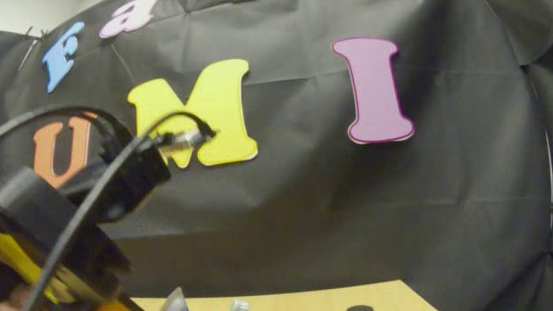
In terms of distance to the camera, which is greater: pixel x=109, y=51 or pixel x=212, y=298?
pixel x=109, y=51
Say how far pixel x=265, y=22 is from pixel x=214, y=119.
approx. 14.6 inches
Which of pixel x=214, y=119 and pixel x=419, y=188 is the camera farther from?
pixel x=214, y=119
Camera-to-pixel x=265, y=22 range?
approx. 30.0 inches
